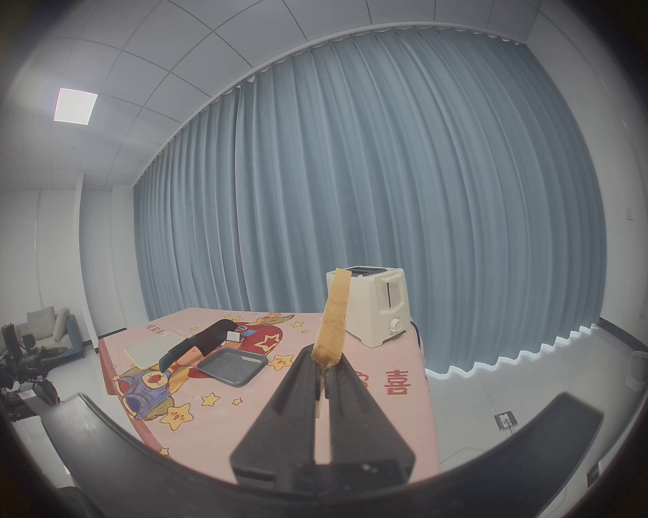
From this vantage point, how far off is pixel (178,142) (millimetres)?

About 1597 mm.

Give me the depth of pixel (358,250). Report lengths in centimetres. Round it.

The camera is 106 cm from pixel (358,250).

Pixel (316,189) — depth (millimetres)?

The depth is 1091 mm.

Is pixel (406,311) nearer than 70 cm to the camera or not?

yes

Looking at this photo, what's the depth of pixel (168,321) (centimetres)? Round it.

65 cm or so.

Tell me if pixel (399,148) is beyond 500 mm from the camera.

yes

